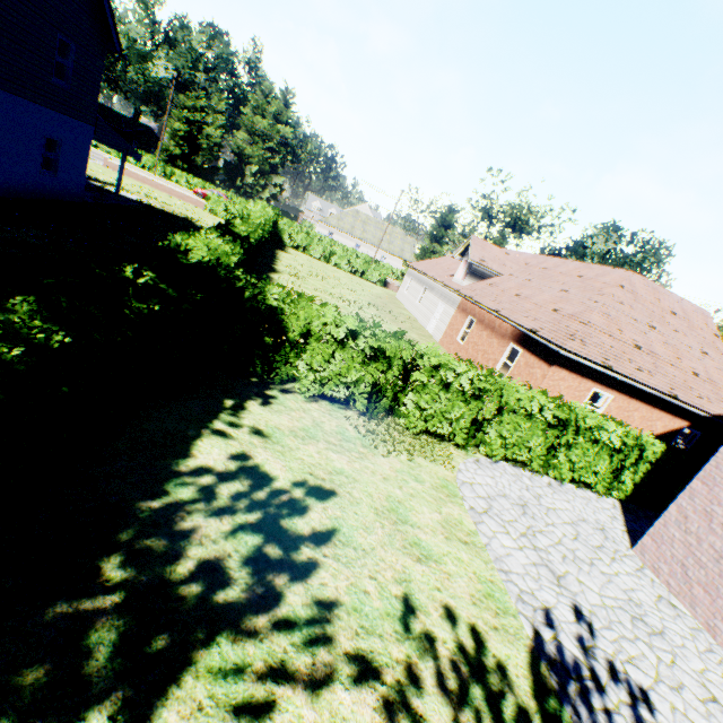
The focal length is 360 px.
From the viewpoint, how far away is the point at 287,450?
6.84 meters

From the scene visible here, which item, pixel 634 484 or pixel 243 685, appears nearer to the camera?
pixel 243 685

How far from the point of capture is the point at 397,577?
5.22 metres

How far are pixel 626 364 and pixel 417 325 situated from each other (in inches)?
554

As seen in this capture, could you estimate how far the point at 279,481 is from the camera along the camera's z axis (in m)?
5.99

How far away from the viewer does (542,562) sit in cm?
699

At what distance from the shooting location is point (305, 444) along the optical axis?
7250 mm

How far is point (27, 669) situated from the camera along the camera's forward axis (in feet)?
9.50

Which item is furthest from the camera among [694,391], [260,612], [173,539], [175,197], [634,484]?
[175,197]

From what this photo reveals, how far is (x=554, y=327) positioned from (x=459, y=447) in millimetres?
7809

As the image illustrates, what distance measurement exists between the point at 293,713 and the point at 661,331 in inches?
774

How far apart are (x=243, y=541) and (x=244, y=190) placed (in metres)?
86.5

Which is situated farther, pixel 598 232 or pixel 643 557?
pixel 598 232

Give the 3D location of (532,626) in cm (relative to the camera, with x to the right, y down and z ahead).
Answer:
(258, 399, 544)

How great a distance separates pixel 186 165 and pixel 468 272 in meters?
56.4

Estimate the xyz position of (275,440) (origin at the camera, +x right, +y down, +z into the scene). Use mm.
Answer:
(-1666, 1514, 6969)

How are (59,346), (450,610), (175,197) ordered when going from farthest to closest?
(175,197) > (450,610) > (59,346)

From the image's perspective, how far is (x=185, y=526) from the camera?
4.57 m

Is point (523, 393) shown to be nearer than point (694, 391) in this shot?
Yes

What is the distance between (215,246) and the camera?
1045 cm

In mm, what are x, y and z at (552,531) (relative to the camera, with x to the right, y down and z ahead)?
(4329, 3843, 8172)

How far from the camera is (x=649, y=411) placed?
579 inches

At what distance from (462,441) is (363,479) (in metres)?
3.88
